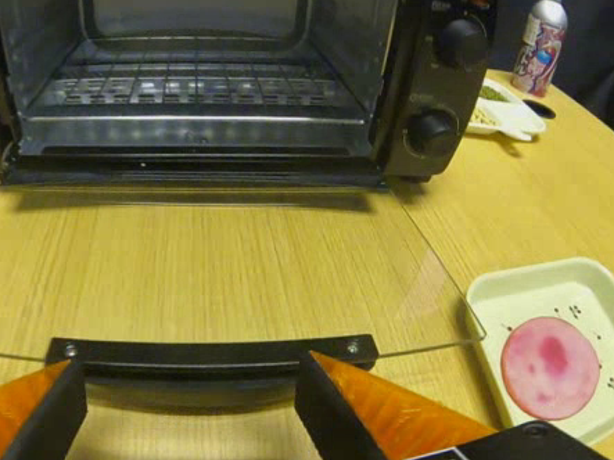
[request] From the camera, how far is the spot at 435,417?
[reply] 112mm
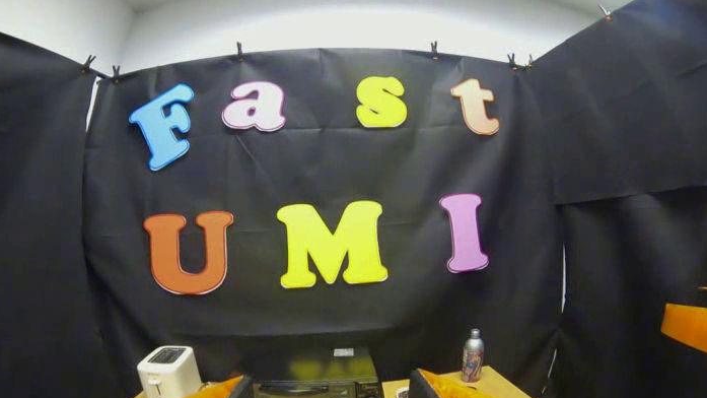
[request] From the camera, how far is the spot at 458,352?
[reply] 968mm
